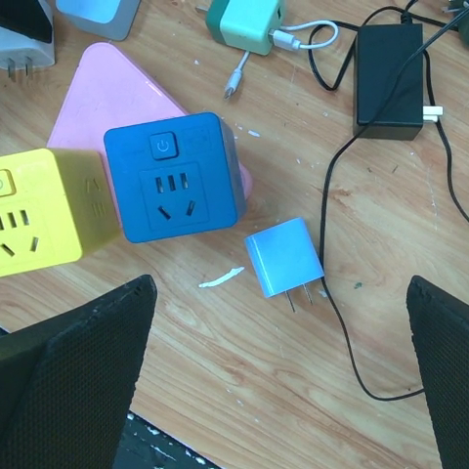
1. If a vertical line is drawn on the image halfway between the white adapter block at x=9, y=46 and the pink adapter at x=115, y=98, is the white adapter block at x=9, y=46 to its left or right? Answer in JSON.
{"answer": "left"}
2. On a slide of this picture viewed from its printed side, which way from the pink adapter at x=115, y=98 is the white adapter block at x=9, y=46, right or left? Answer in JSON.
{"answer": "left"}
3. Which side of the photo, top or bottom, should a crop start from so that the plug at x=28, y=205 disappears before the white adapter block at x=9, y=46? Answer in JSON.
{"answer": "bottom"}
